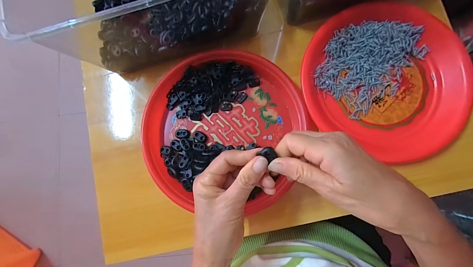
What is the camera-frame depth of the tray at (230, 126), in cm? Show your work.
Edge pixels: (140, 128), (317, 128)
True size across the view ≈ 26.8 cm
Apparent size = 317 - 140 = 177 px
Focal length ≈ 210 px
Depth = focal length · true size / apparent size = 210 · 26.8 / 177 = 31.8 cm
